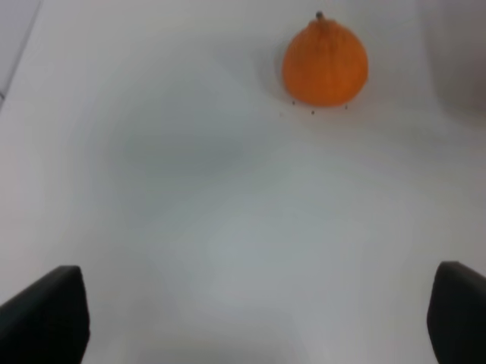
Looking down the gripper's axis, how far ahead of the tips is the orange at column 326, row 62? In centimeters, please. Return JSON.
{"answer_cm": 32.1}

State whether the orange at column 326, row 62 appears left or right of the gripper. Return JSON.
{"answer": "right"}

